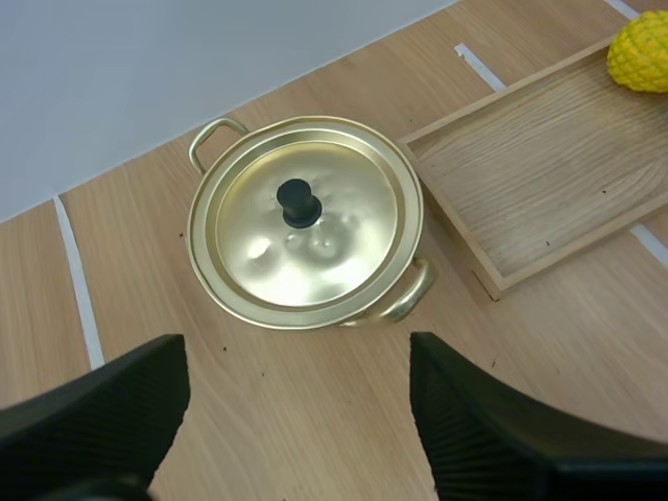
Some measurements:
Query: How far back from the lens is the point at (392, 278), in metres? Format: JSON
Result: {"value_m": 0.255}
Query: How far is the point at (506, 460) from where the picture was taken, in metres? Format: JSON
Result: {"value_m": 0.062}
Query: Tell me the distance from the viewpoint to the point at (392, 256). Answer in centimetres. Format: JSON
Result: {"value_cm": 26.7}
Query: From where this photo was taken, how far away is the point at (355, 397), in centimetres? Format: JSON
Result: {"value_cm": 30.3}
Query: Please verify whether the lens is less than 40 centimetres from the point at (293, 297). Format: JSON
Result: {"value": true}
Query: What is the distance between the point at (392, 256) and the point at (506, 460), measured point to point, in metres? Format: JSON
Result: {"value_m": 0.206}
